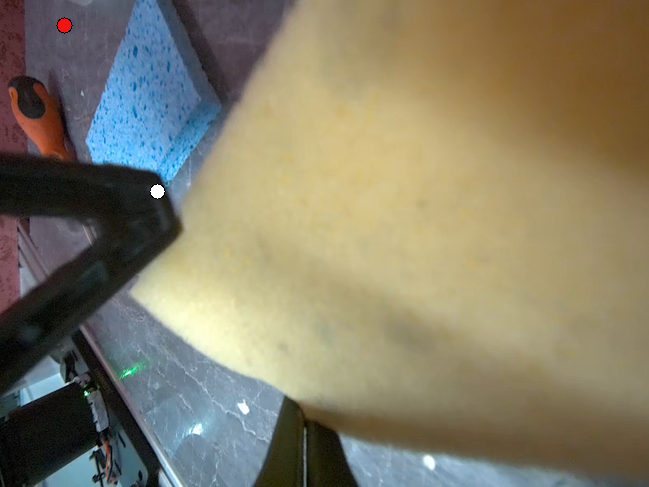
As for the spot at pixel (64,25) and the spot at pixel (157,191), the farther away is the spot at pixel (64,25).
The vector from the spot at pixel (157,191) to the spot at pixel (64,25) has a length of 11.7 inches.
